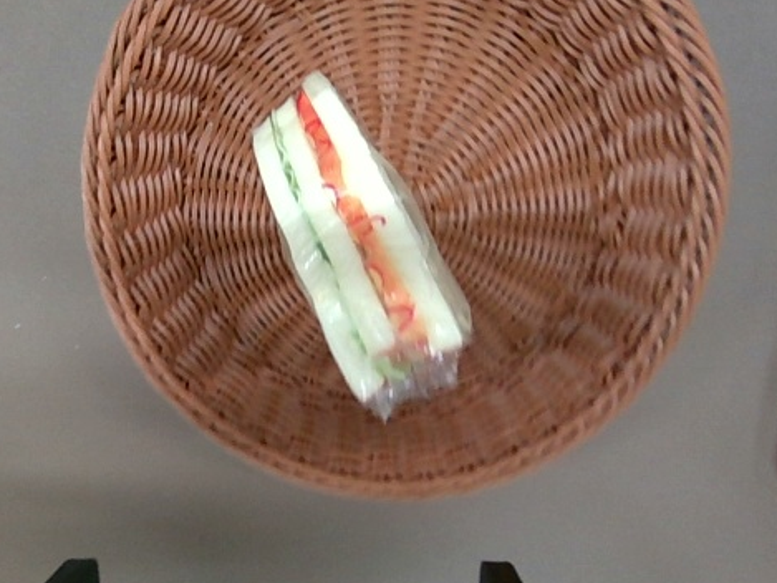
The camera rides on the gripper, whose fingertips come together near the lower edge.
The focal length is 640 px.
If the gripper were to line up with the round brown wicker basket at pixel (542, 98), would it shift left or right?
A. left
B. right
Answer: B.
What 3D move, in the hand's own frame, puts the fingertips on the plastic-wrapped triangular white-bread sandwich at pixel (391, 307)?
A. left 3 centimetres; up 6 centimetres; forward 9 centimetres
B. left 3 centimetres; down 6 centimetres; forward 9 centimetres
C. right 3 centimetres; up 6 centimetres; forward 9 centimetres
D. right 3 centimetres; down 6 centimetres; forward 9 centimetres
Answer: C.
In gripper-forward terms, how far away is the round brown wicker basket from the tips?
A. 37 centimetres
B. 25 centimetres
C. 54 centimetres
D. 17 centimetres
Answer: D.
From the end effector's own viewpoint, up or down to point at the round brown wicker basket?
A. down
B. up
Answer: B.
